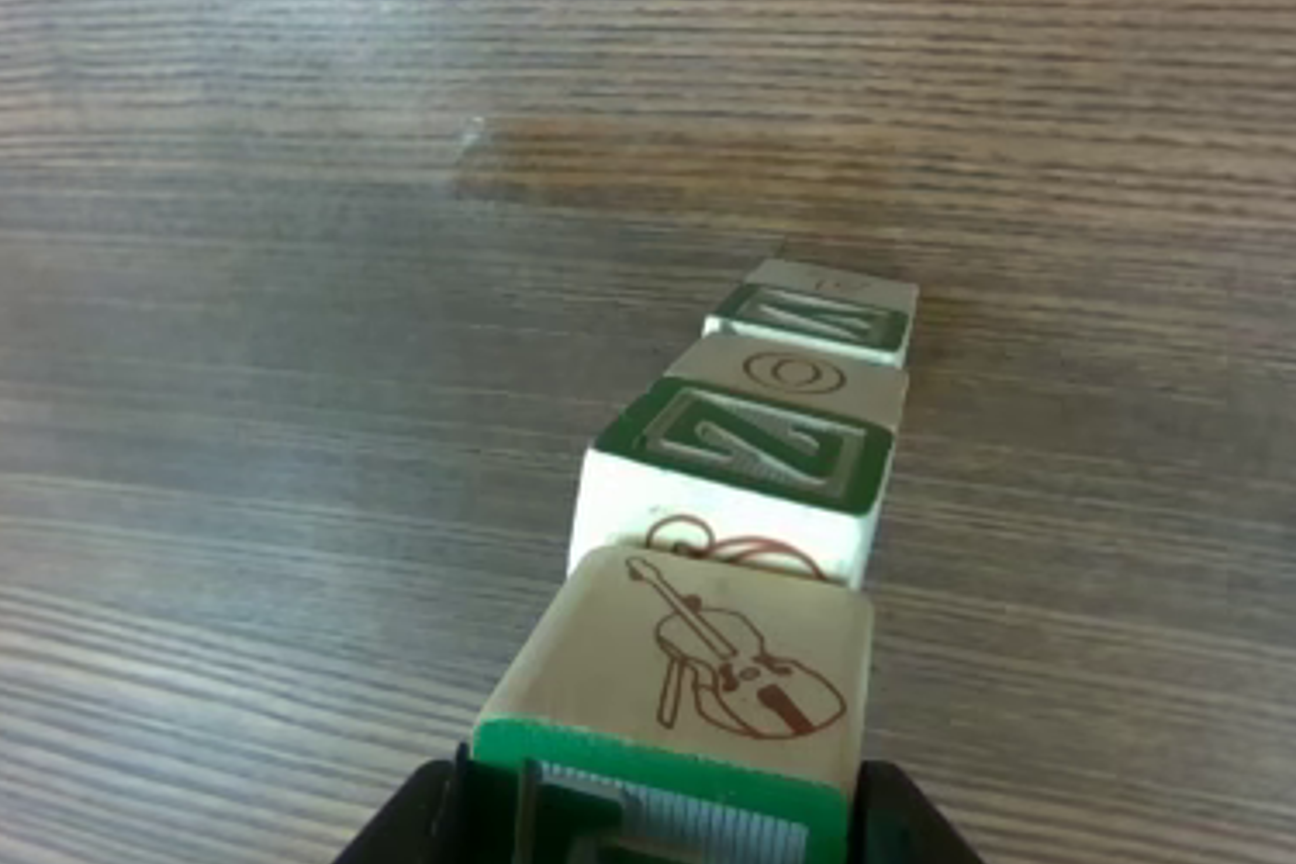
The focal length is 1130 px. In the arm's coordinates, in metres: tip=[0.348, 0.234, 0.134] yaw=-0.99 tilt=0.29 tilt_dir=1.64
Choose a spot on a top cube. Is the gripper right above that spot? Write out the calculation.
Top cube: pixel (817, 305)
Where the gripper would land: (661, 816)
Offset right in the picture ≈ -0.002 m
Offset up in the picture ≈ 0.023 m
Picture right, in the arm's axes = (cos(yaw), sin(yaw)) = (cos(-0.99), sin(-0.99)) = (0.549, -0.836)
Picture up, in the arm's axes = (-sin(yaw), cos(yaw)) = (0.836, 0.549)
Move = offset right × picture right + offset up × picture up = -0.002 × (0.549, -0.836) + 0.023 × (0.836, 0.549) = (0.018, 0.014) m
Target = tip + move = (0.348, 0.234) + (0.018, 0.014) = (0.366, 0.248) m
Distance to move = √(0.018² + 0.014²) = 0.023 m
Lined up (within 0.02 m)? 0.023 ≥ 0.02, so no
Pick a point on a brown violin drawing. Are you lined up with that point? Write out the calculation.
Brown violin drawing: pixel (762, 696)
Where the gripper would land: (661, 816)
Offset right in the picture ≈ 0.008 m
Offset up in the picture ≈ 0.010 m
Picture right, in the arm's axes = (cos(yaw), sin(yaw)) = (cos(-0.99), sin(-0.99)) = (0.549, -0.836)
Picture up, in the arm's axes = (-sin(yaw), cos(yaw)) = (0.836, 0.549)
Move = offset right × picture right + offset up × picture up = 0.008 × (0.549, -0.836) + 0.010 × (0.836, 0.549) = (0.013, -0.001) m
Target = tip + move = (0.348, 0.234) + (0.013, -0.001) = (0.361, 0.233) m
Distance to move = √(0.013² + (-0.001)²) = 0.013 m
Lined up (within 0.02 m)? 0.013 < 0.02, so yes
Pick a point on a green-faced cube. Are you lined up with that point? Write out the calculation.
Green-faced cube: pixel (668, 724)
Where the gripper would land: (661, 816)
Offset right in the picture ≈ 0.002 m
Offset up in the picture ≈ 0.010 m
Picture right, in the arm's axes = (cos(yaw), sin(yaw)) = (cos(-0.99), sin(-0.99)) = (0.549, -0.836)
Picture up, in the arm's axes = (-sin(yaw), cos(yaw)) = (0.836, 0.549)
Move = offset right × picture right + offset up × picture up = 0.002 × (0.549, -0.836) + 0.010 × (0.836, 0.549) = (0.009, 0.004) m
Target = tip + move = (0.348, 0.234) + (0.009, 0.004) = (0.357, 0.238) m
Distance to move = √(0.009² + 0.004²) = 0.010 m
Lined up (within 0.02 m)? 0.010 < 0.02, so yes
